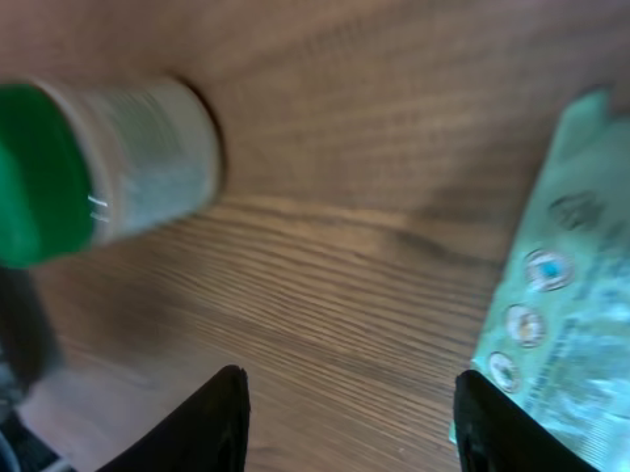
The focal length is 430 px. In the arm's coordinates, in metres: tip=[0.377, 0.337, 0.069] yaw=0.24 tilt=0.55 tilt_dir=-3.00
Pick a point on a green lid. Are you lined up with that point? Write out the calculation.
Green lid: at (16, 171)
Spot straight below the gripper: (468, 268)
Gap right in the image ~ -0.121 m
Gap up in the image ~ 0.037 m
Image right, in the arm's axes = (cos(yaw), sin(yaw)) = (cos(0.24), sin(0.24)) = (0.971, 0.238)
Image up, in the arm's axes = (-sin(yaw), cos(yaw)) = (-0.238, 0.971)
Move = gap right * image right + gap up * image up = -0.121 * (0.971, 0.238) + 0.037 * (-0.238, 0.971) = (-0.126, 0.007) m
Goal = tip + move = (0.377, 0.337) + (-0.126, 0.007) = (0.251, 0.344) m
Distance to move = sqrt((-0.126)**2 + 0.007**2) = 0.126 m
Lined up (within 0.02 m)? 0.126 >= 0.02, so no
